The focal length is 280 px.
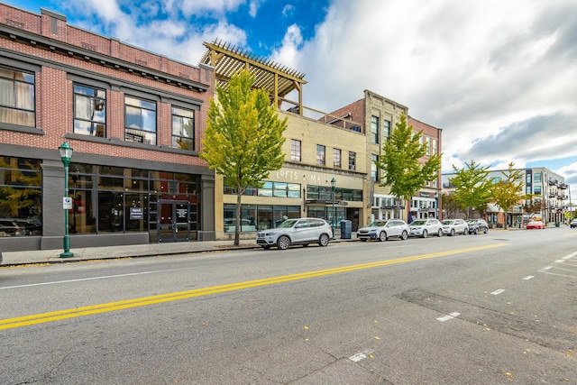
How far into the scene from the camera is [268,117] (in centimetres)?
1586

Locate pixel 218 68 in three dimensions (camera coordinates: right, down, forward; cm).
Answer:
(-567, -1002, 2306)

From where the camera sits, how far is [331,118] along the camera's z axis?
32.2 m

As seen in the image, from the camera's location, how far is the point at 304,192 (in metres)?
23.3

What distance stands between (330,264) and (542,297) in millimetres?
5376

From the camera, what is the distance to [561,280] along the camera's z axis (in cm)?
774

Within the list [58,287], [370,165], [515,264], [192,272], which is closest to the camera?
[58,287]

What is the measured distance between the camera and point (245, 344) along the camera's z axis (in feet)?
12.3

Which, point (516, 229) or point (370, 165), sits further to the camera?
point (516, 229)

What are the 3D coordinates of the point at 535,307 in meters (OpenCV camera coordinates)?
(4.77, 2.21, 5.50)

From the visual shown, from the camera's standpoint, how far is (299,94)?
24.9 meters

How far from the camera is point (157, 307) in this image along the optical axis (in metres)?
5.15

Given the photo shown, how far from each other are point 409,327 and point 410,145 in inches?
1012

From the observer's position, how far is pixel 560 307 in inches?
217

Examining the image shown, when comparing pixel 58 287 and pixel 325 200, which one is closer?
pixel 58 287

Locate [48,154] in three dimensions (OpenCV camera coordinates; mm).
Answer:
(-11452, -1805, 13555)

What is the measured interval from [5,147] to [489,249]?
23.4 meters

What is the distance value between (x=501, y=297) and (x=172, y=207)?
1598 centimetres

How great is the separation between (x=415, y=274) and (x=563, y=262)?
23.2 ft

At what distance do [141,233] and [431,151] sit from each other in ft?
119

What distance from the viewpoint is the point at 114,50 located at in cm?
1533

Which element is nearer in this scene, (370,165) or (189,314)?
(189,314)

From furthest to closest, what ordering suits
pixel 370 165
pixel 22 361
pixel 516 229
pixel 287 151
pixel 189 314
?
pixel 516 229 > pixel 370 165 > pixel 287 151 > pixel 189 314 > pixel 22 361
